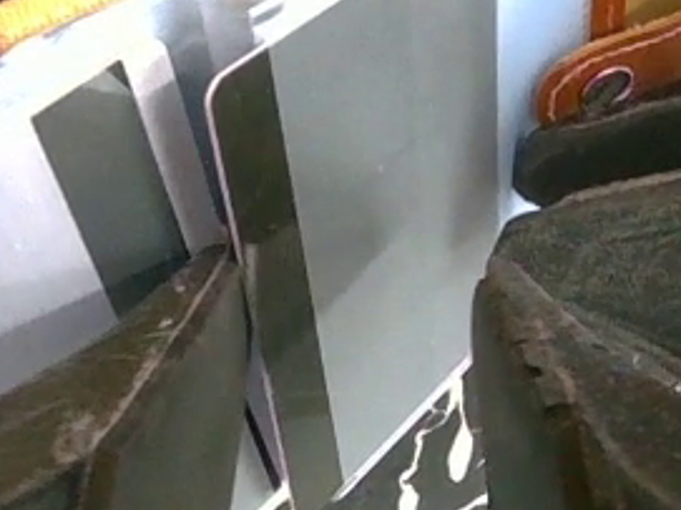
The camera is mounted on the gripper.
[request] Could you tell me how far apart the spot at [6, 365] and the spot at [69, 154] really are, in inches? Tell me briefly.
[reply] Best guess: 1in.
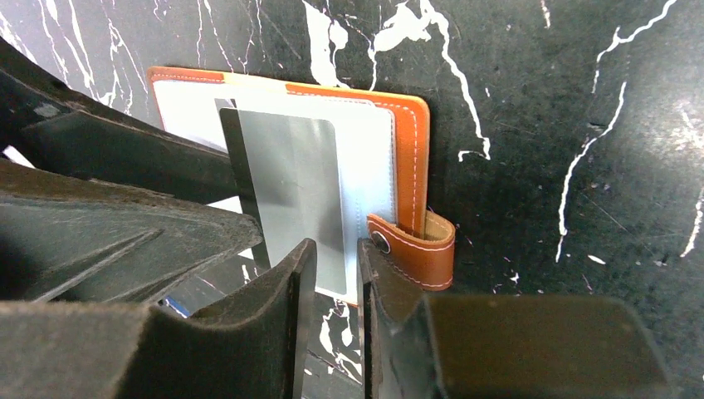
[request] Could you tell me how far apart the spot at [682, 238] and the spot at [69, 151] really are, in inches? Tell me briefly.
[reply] Best guess: 8in.
